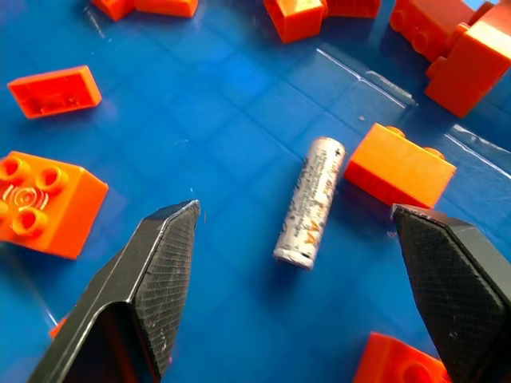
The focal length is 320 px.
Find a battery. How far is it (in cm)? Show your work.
Location: (310, 202)
Endpoints: (293, 195), (329, 207)
Size in pixels = √((329 − 293)² + (207 − 195)²) = 38 px
True size ≈ 1.3 cm
Depth = focal length × true size ÷ size in pixels = 320 × 1.3 ÷ 38 = 10.9 cm
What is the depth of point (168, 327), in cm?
7.4
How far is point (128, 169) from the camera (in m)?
0.137
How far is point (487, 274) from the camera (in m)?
0.060
